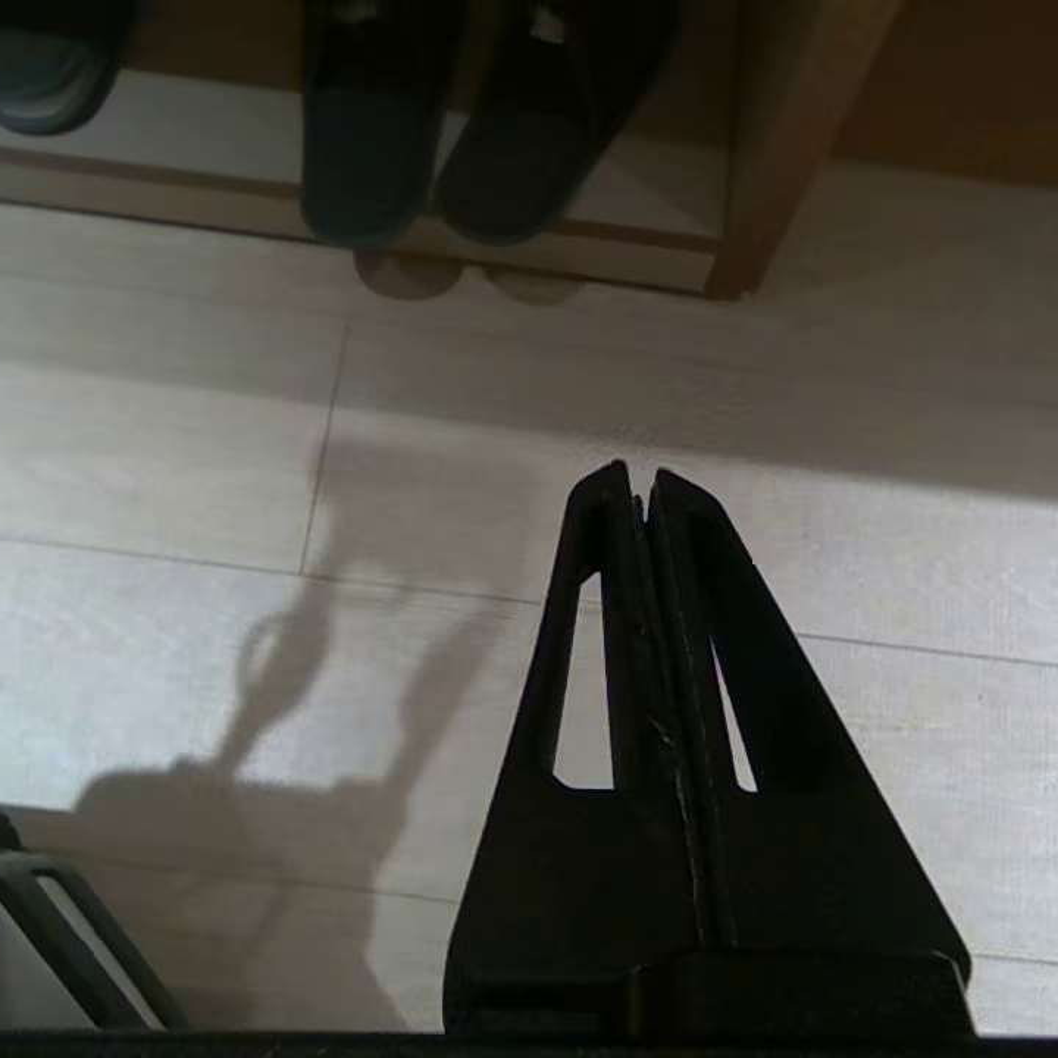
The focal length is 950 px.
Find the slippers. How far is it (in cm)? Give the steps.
Pixel: (470, 138)
Opposite edges: (483, 84), (616, 136)
Size in pixels = √((616 - 483)² + (136 - 84)²) = 143 px
Real size ≈ 9.9 cm
Distance = focal length × real size / size in pixels = 950 × 9.9 / 143 = 65.8 cm
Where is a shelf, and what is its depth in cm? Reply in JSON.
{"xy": [565, 250], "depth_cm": 68.2}
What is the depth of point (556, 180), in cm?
63.4
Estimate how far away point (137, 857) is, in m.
0.60
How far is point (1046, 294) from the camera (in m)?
0.74
